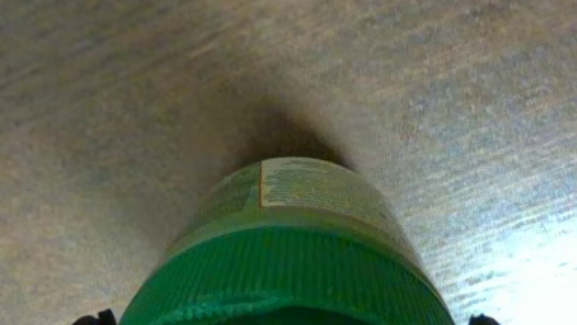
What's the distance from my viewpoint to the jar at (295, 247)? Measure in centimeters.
7.6 centimeters
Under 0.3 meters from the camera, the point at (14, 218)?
yes
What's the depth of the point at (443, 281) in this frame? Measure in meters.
0.164 meters
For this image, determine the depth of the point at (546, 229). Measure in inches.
6.3 inches
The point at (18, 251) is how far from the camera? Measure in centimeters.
16.6 centimeters
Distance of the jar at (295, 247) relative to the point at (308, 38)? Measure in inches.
3.6 inches
